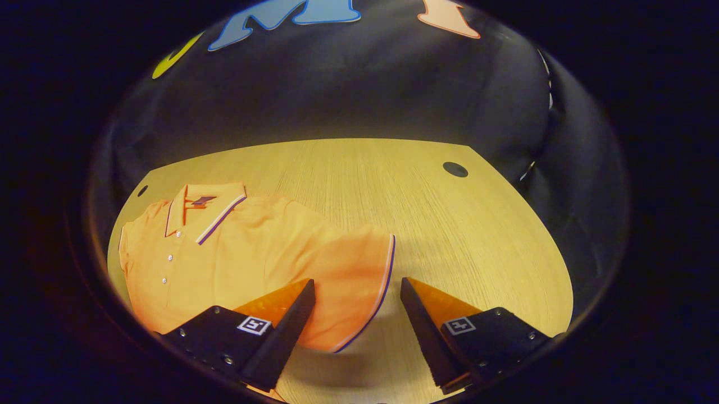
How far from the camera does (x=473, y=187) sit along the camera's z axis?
0.873 feet

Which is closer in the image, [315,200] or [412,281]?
[412,281]

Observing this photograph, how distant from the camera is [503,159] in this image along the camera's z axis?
16.69 inches

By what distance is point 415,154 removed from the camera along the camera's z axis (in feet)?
1.136

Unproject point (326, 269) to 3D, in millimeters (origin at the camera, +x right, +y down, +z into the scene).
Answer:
(-31, 65, 154)

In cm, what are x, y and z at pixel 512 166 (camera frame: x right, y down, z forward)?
(51.0, -15.4, 43.0)

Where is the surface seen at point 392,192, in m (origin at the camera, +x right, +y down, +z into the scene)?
(0.044, -0.022, 0.243)

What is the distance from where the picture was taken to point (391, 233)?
0.617 feet

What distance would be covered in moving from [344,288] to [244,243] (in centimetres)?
12.0

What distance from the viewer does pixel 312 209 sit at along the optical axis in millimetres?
212

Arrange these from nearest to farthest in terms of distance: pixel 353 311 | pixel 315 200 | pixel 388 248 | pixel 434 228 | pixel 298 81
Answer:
1. pixel 353 311
2. pixel 388 248
3. pixel 434 228
4. pixel 315 200
5. pixel 298 81

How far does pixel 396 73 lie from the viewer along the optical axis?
0.941 feet

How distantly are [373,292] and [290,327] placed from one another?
80mm

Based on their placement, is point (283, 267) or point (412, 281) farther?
point (283, 267)

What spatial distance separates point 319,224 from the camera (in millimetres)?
193

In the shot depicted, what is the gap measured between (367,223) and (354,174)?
0.361 ft

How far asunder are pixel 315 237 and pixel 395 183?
148mm

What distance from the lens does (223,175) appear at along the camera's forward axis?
0.900ft

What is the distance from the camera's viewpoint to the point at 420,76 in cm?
29.1

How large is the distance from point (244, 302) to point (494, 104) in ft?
2.149

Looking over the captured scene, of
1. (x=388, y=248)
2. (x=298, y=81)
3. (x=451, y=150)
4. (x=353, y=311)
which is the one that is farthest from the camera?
(x=451, y=150)

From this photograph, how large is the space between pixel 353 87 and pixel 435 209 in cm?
33.3

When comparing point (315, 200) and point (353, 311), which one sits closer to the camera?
point (353, 311)
